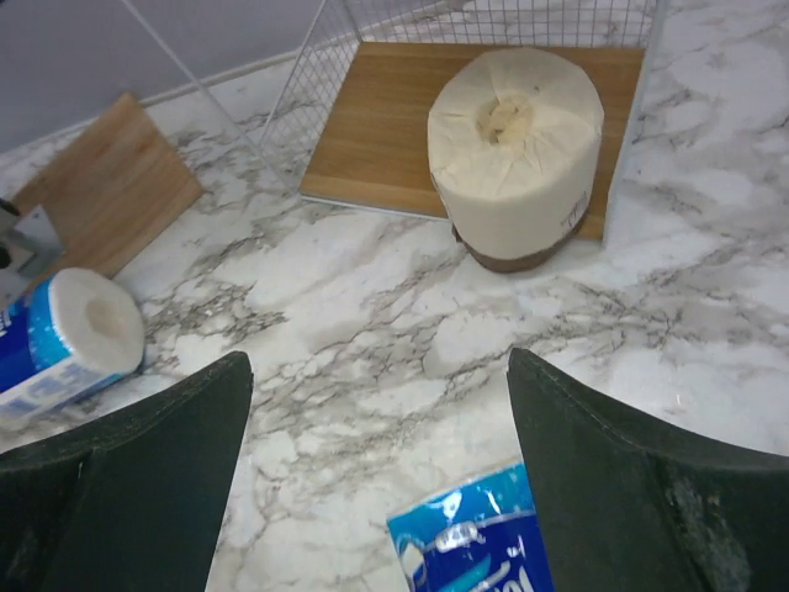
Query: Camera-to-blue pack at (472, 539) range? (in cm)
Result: 25.3 cm
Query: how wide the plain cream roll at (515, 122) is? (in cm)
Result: 10.6 cm
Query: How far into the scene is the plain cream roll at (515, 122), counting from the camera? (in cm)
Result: 30.2 cm
